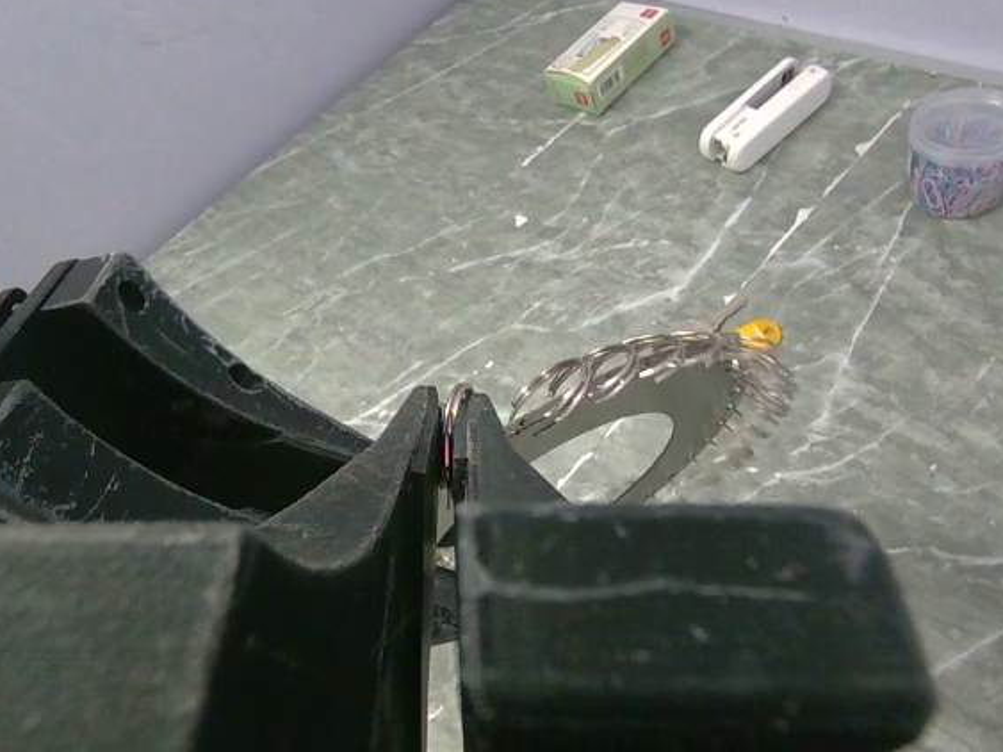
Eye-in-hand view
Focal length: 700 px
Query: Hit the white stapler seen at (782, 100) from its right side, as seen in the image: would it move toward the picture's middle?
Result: Yes
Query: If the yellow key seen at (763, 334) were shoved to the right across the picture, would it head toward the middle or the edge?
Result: The edge
